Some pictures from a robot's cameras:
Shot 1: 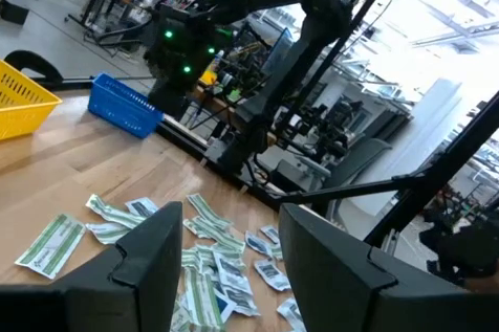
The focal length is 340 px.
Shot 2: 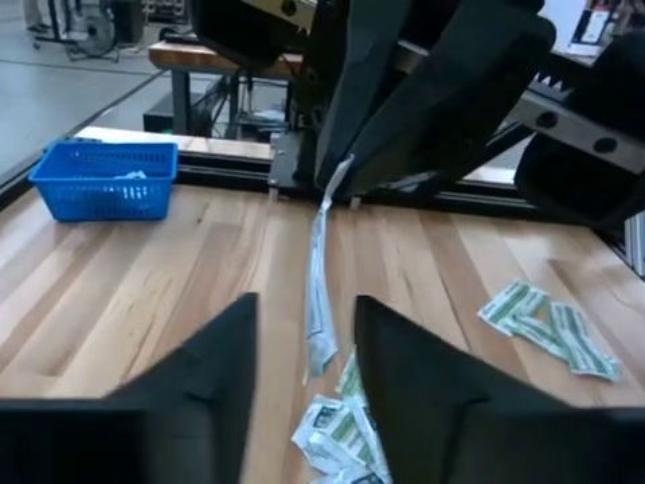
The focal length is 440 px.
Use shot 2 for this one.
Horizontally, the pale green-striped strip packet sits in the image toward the right.
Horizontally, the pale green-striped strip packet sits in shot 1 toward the left.
